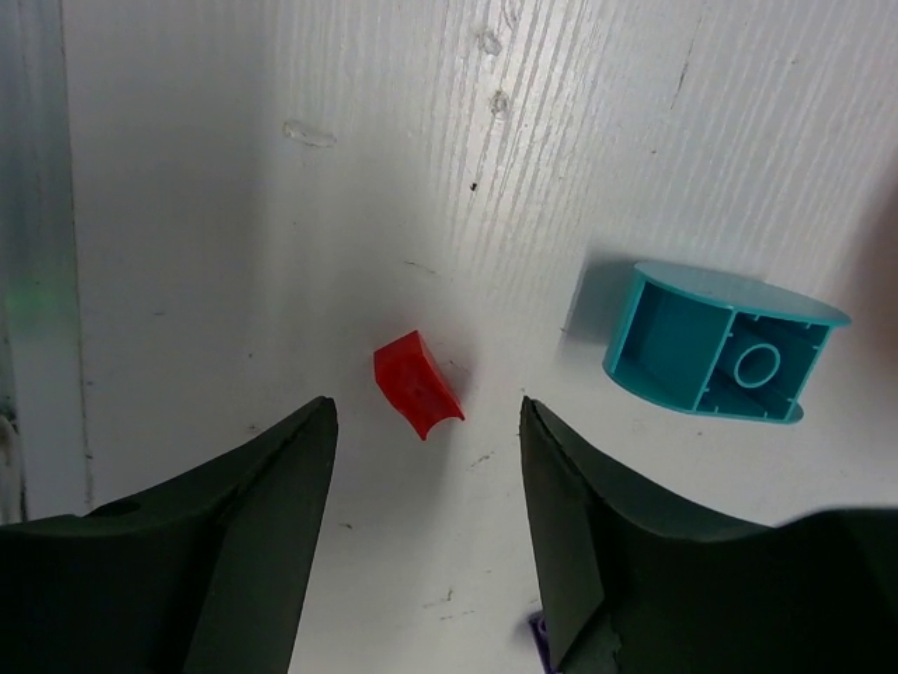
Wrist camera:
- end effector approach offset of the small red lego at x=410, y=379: 14 mm
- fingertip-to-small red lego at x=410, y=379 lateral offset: 5 mm left
